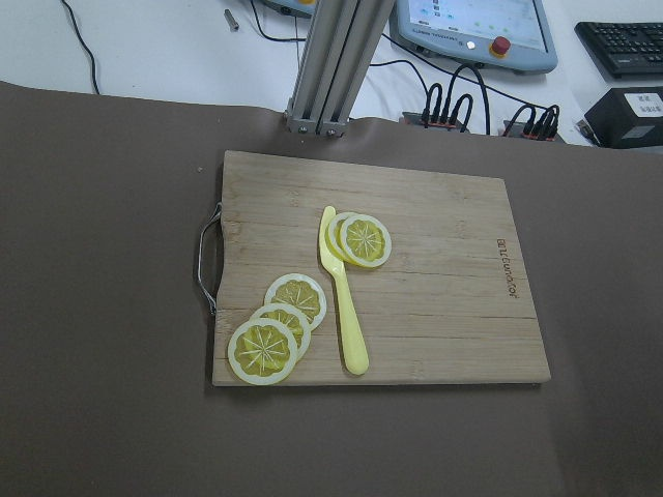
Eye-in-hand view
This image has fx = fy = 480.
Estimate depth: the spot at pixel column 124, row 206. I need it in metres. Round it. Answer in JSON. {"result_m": 0.47}
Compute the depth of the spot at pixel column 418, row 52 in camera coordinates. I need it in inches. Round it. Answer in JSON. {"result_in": 32}
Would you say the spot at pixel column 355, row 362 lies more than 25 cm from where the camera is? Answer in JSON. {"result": true}
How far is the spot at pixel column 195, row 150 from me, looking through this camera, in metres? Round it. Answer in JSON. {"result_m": 0.51}
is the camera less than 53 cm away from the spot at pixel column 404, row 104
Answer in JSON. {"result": false}
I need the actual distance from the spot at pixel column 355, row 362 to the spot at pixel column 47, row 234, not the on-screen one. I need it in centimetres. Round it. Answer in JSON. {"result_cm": 30}
